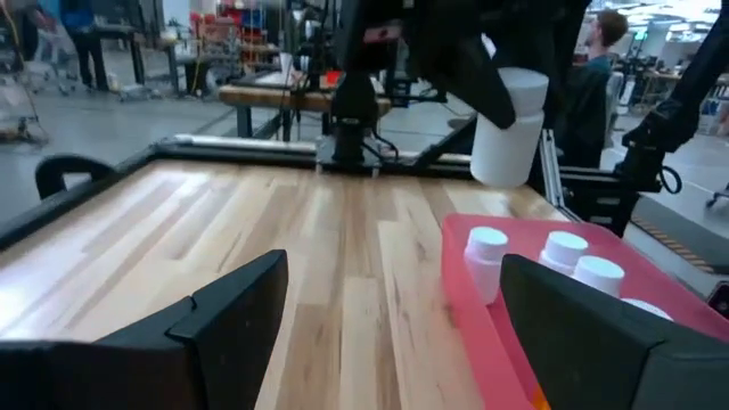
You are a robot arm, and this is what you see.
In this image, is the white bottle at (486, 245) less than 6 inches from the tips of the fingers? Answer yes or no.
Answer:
no
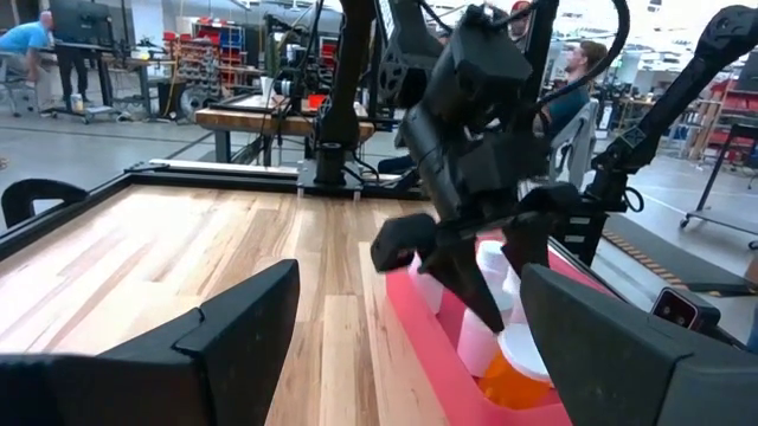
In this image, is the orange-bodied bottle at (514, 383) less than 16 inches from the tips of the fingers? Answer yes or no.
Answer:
yes
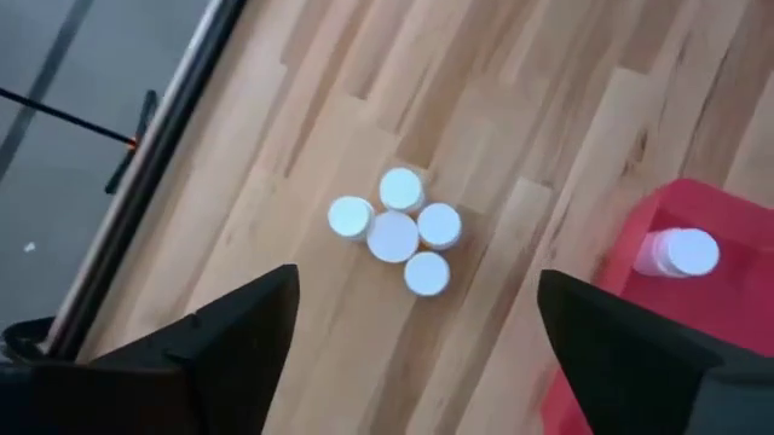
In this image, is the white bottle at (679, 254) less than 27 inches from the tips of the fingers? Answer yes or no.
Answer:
yes
